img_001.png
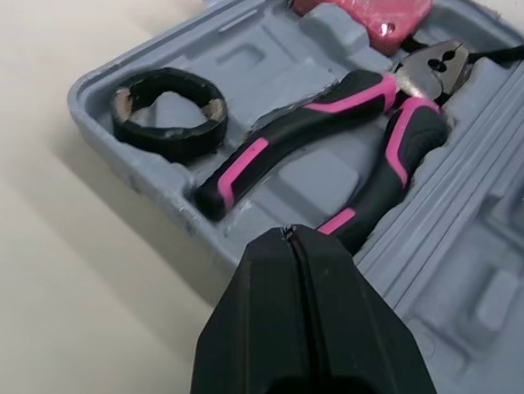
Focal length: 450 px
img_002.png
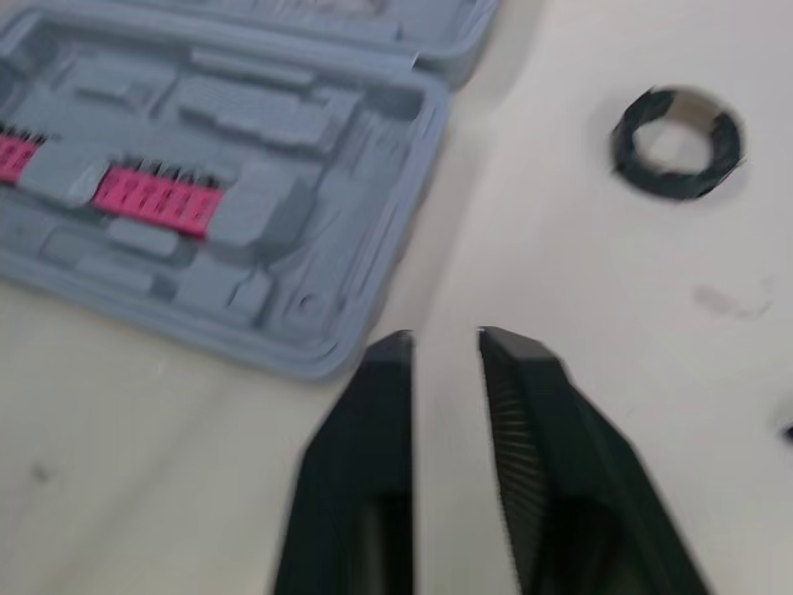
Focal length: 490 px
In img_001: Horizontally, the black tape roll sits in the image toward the left.
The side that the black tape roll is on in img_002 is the right.
